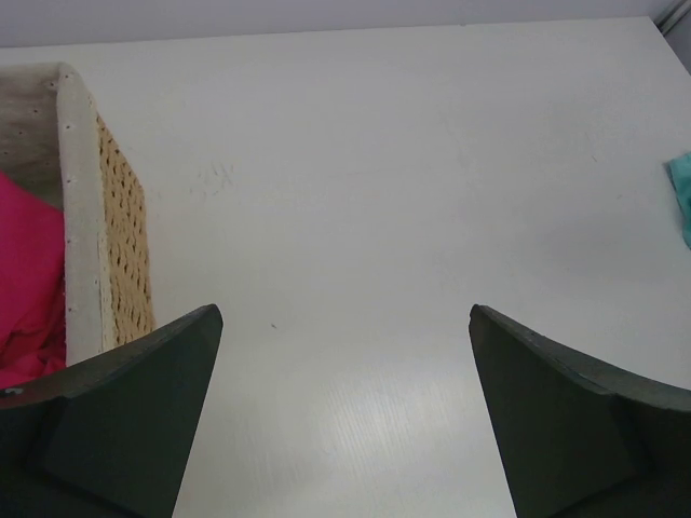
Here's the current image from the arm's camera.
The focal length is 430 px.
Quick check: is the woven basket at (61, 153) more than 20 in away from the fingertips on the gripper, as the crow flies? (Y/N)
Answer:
N
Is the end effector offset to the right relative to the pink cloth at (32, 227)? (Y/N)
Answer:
Y
